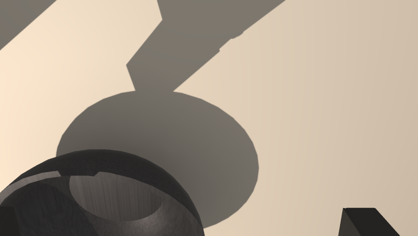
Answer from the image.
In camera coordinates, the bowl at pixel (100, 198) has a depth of 175 mm.
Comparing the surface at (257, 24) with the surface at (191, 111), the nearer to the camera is the surface at (257, 24).
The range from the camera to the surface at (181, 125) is 152 mm.
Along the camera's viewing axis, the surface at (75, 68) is 134 mm out.
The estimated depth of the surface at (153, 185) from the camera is 123 mm.
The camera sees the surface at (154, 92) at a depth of 141 mm.
